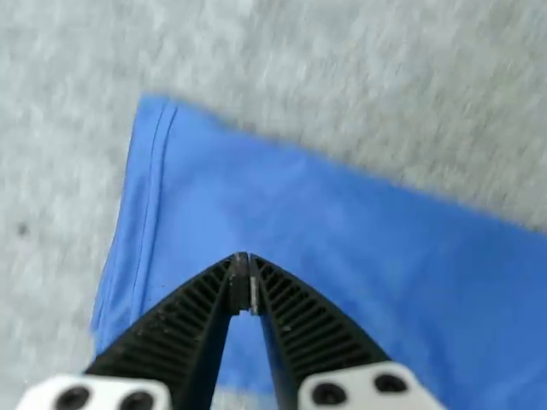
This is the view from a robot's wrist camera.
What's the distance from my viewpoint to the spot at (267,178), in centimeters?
21.0 cm
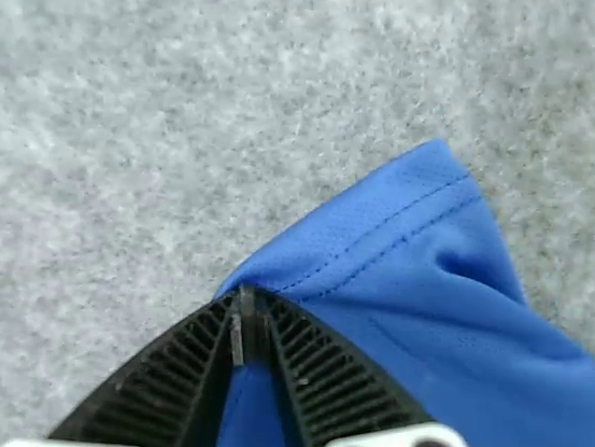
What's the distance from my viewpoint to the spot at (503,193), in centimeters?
12.7 cm
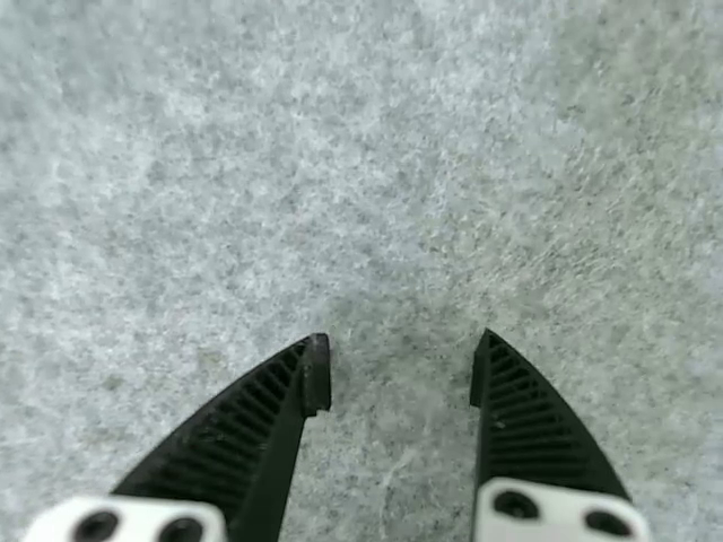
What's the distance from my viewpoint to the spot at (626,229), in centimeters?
15.5 cm
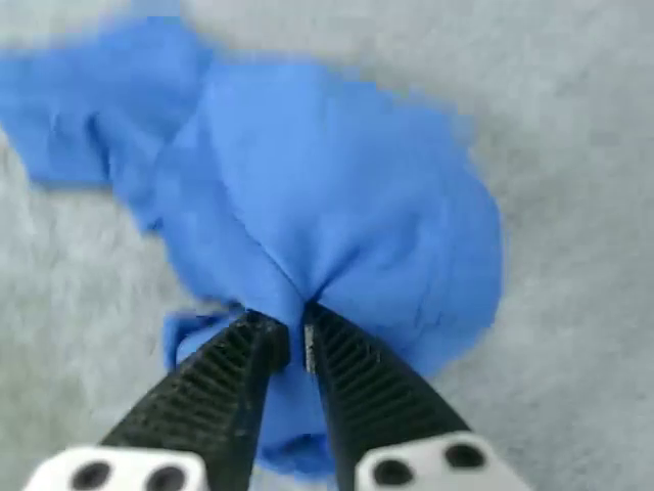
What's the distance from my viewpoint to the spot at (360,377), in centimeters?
9.9 cm
